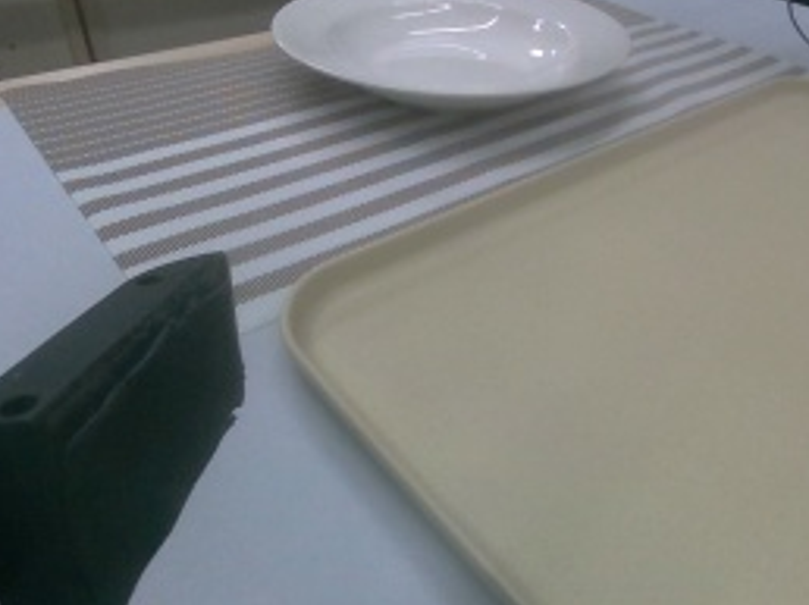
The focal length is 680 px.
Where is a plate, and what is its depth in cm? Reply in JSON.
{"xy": [456, 42], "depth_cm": 46.8}
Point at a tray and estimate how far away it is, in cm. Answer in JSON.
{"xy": [591, 352], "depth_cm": 23.4}
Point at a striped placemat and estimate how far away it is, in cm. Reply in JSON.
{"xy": [230, 155], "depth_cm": 33.6}
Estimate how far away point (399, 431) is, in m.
0.20
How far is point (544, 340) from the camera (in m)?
0.24
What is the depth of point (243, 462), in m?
0.19
